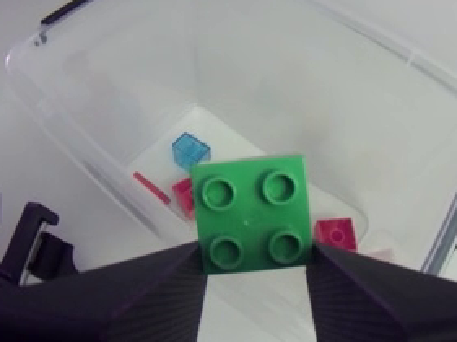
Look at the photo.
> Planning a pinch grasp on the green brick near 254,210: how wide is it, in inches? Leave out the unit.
1.3
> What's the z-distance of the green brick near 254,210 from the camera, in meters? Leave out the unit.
0.102
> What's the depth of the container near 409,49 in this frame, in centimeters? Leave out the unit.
22.3
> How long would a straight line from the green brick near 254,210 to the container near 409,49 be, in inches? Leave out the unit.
7.0
